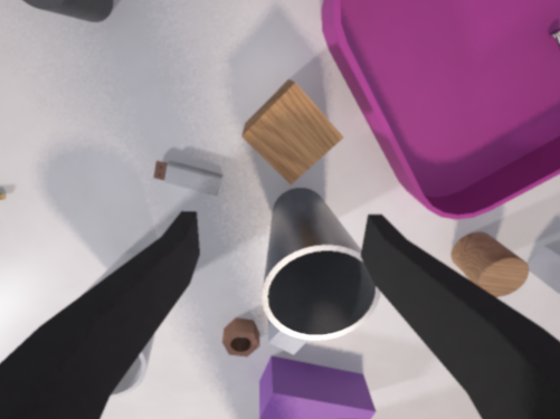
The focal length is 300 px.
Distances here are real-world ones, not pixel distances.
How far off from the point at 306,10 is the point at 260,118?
8.4cm

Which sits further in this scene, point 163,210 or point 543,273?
point 543,273

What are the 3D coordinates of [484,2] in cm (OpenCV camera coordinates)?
(13.5, -13.7, 19.4)

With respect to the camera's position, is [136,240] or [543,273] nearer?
[136,240]

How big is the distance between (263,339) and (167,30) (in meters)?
0.291

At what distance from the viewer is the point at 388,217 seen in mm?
266

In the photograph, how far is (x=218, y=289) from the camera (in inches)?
11.39

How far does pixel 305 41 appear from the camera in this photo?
199mm

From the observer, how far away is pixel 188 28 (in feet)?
0.626

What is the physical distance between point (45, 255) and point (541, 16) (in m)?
0.424

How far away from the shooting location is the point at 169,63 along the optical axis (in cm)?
19.9

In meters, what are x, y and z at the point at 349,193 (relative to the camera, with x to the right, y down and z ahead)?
(0.057, -0.014, 0.253)

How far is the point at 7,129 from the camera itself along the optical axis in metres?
0.211

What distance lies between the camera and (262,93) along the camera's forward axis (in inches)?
8.36

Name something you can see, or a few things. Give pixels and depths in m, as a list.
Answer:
- bolt (559, 39): 0.203 m
- plug (188, 177): 0.227 m
- nut (240, 343): 0.312 m
- cup (314, 278): 0.218 m
- block (291, 132): 0.182 m
- tray (484, 53): 0.208 m

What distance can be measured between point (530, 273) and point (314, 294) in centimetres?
24.2

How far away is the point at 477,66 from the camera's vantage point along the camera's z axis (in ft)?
0.694
